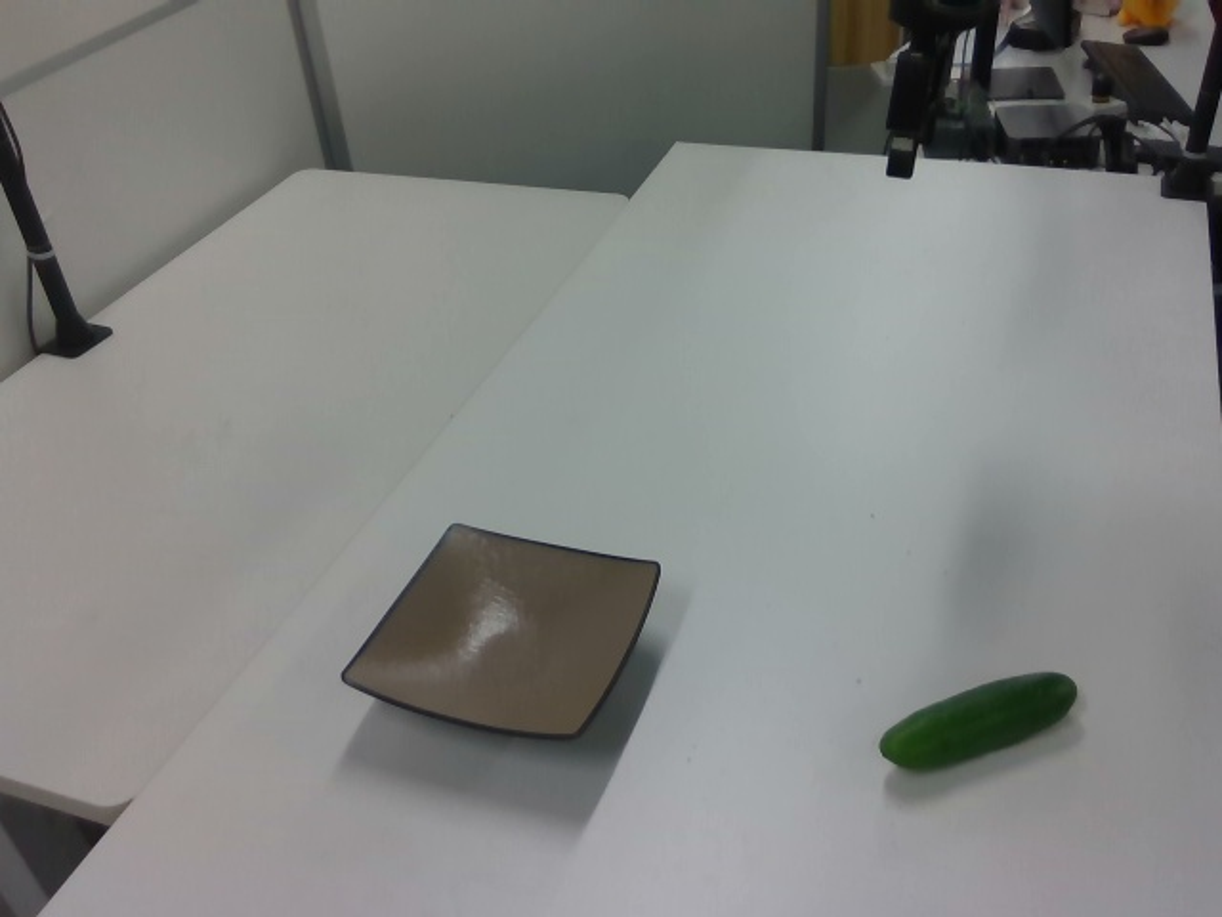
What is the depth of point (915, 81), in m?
0.915
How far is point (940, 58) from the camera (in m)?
0.948
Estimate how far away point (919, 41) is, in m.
0.928
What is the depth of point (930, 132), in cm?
104.2
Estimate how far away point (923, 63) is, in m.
0.907
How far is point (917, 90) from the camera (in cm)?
91.6
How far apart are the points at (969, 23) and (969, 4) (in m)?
0.015
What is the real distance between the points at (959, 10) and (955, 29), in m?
0.014
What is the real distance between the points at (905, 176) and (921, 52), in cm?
9.9
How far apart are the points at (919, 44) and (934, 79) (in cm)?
3.3
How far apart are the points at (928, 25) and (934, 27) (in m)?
0.005
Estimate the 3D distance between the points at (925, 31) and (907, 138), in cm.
8.2
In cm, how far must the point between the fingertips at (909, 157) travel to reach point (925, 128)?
4.6
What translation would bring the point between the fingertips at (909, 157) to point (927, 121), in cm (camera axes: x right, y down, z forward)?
2.1, -3.8, 2.1
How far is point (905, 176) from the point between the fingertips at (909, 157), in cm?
5.0
